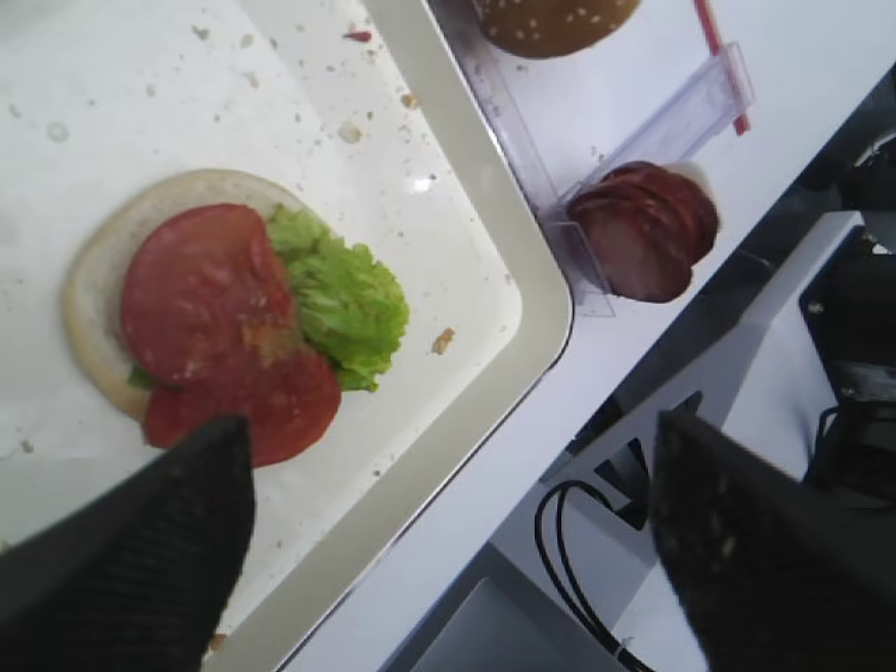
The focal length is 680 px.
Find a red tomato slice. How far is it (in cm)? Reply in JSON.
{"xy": [206, 279], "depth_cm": 20.2}
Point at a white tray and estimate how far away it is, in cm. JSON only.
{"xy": [126, 94], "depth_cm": 21.6}
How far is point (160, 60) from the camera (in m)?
0.221
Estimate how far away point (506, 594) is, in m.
0.479
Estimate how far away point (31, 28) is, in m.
0.200
